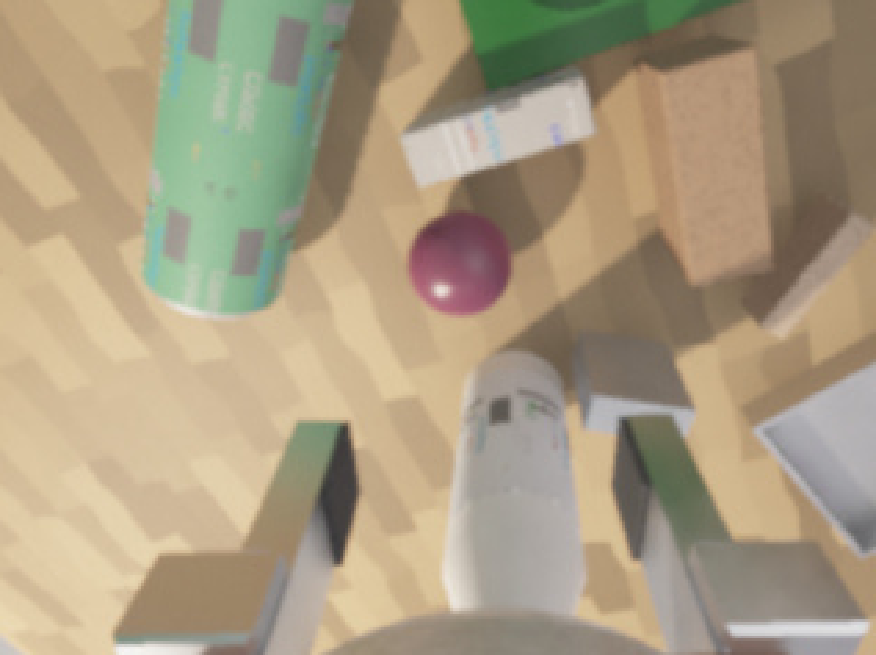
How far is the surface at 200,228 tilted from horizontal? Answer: ~4 degrees
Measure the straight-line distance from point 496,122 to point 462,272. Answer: ~2.1 in
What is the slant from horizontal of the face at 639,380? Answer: ~90 degrees
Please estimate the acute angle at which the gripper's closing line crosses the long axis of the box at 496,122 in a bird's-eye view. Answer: ~16 degrees
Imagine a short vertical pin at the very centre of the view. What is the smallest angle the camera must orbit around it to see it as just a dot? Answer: ~31 degrees
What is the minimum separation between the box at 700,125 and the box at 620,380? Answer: ~1.9 in
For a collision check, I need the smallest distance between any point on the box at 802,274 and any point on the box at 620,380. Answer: ~1.4 in
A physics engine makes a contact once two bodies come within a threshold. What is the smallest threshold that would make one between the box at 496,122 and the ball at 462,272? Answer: ~0.6 in
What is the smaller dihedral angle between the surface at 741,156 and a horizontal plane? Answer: ~0 degrees
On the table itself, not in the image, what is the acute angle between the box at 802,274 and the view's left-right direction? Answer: ~68 degrees
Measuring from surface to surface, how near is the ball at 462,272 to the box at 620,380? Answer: ~1.8 in
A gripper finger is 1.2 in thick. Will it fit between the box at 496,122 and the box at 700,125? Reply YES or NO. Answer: NO
